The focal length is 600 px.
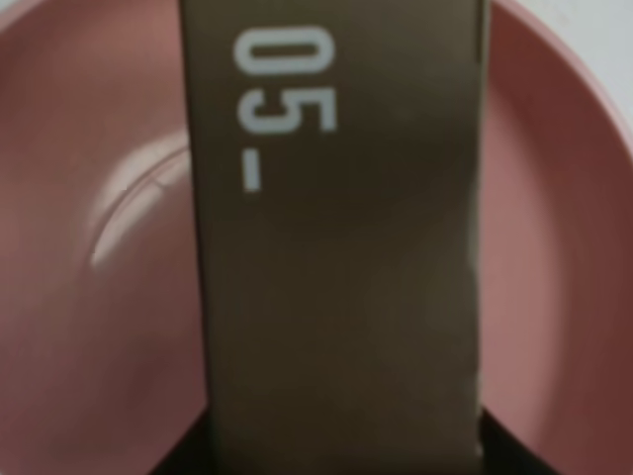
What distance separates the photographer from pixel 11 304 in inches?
6.40

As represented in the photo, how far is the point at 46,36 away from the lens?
0.147 m

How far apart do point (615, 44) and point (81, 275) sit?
0.181 metres

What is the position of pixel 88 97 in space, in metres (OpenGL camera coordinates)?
(-0.062, 0.038, -0.161)

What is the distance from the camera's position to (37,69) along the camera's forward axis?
0.150 metres

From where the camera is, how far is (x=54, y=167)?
0.162 metres

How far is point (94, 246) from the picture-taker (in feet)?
0.556

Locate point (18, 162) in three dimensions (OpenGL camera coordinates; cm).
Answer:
(-7.9, 2.0, -15.7)

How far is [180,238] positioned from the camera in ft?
0.569

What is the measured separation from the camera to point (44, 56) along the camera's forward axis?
15.0 cm

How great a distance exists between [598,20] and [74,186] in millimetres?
170

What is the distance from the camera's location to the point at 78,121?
16.2 cm

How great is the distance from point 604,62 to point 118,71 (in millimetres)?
152

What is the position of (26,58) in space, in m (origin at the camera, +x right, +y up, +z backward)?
(-0.072, 0.044, -0.147)

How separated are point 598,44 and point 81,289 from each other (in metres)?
0.177

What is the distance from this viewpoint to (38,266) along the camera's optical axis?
165mm

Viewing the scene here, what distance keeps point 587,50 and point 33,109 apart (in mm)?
167
